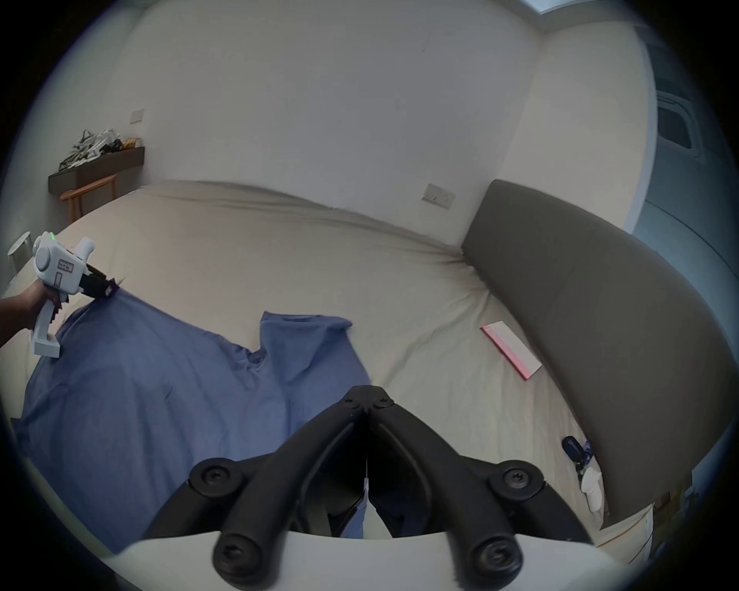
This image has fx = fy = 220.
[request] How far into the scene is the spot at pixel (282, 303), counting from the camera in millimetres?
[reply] The distance from the camera to the spot at pixel (282, 303) comes out to 428 mm.
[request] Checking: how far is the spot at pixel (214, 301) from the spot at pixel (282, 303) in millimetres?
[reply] The distance separating the spot at pixel (214, 301) and the spot at pixel (282, 303) is roughly 144 mm.
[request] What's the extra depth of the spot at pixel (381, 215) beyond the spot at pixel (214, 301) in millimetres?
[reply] Subtracting the depth of the spot at pixel (214, 301) from that of the spot at pixel (381, 215) gives 808 mm.
